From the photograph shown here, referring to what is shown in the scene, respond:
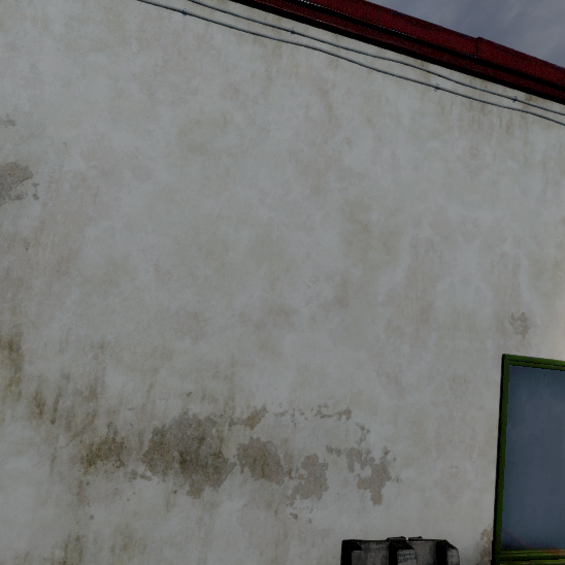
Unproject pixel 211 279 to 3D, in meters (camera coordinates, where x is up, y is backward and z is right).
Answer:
(0.02, -2.16, -0.47)

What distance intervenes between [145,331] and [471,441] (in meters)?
2.52

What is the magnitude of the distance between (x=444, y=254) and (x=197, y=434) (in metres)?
2.23

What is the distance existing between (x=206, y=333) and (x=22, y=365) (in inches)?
41.8

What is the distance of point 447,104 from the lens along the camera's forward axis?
2715 millimetres

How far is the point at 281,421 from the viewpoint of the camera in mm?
2242

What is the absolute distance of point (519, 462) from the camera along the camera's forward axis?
2.78 meters

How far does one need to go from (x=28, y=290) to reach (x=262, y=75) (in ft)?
6.86

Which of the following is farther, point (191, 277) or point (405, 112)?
point (405, 112)

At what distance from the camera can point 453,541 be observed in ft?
8.29

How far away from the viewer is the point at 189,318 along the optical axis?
83.3 inches

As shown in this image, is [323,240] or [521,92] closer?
[323,240]

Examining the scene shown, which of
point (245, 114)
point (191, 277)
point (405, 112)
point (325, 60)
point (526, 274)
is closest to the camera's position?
point (191, 277)

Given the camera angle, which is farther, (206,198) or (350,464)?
(350,464)

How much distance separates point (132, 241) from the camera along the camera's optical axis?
2.04 meters

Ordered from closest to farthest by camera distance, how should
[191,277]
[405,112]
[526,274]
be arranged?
[191,277] → [405,112] → [526,274]

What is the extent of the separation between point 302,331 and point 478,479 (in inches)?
70.5

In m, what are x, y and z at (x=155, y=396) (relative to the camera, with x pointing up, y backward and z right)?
(-0.71, -2.04, -0.80)

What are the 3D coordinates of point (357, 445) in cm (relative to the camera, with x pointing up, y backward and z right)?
(-114, -237, 52)

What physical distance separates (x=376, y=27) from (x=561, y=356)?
304cm

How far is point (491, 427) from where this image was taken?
8.74 ft

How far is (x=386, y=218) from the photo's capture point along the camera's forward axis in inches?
99.1

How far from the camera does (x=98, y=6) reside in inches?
80.8
